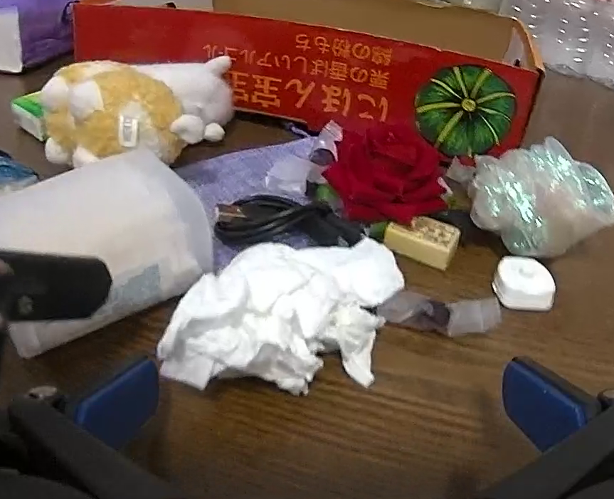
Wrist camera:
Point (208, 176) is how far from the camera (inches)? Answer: 10.8 in.
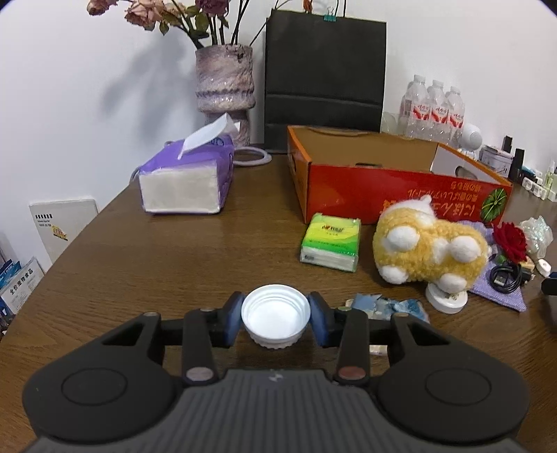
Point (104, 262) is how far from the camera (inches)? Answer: 8.8 in.
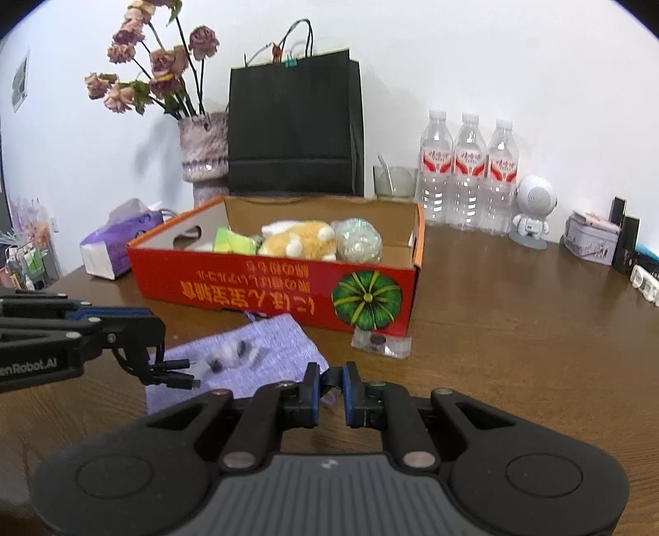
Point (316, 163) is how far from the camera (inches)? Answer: 19.6 in.
